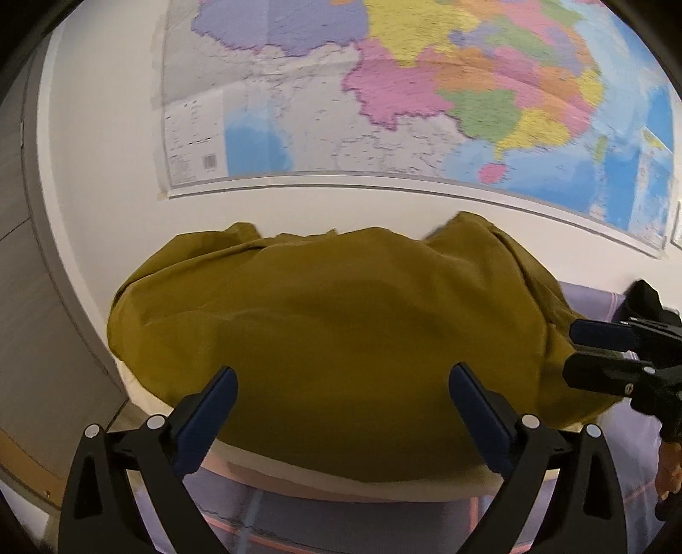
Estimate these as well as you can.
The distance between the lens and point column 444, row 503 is 135 millimeters.
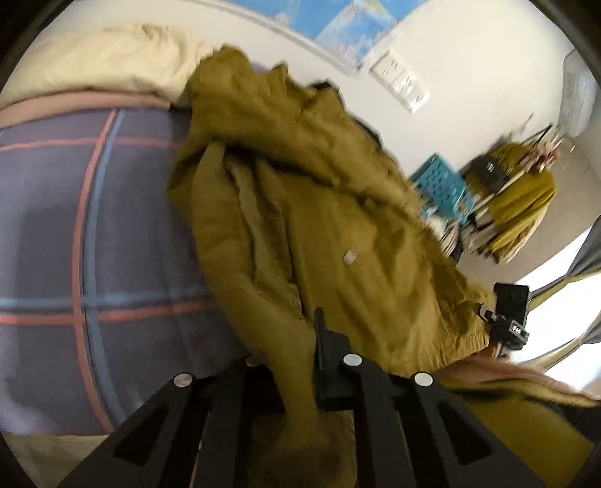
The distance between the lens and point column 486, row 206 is 907 millimeters.
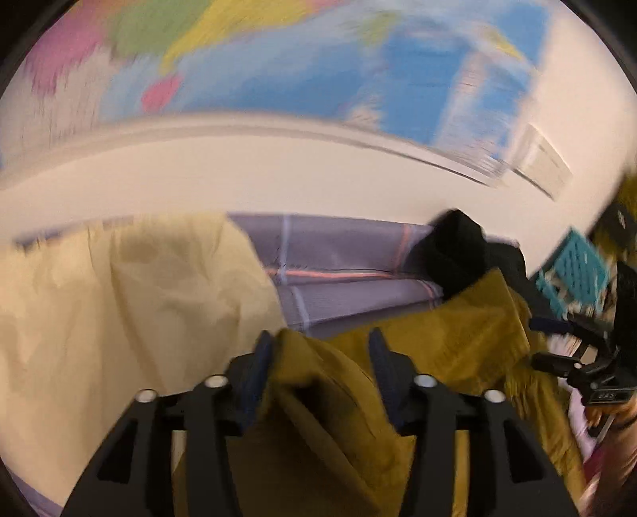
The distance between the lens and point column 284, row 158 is 219 millimeters.
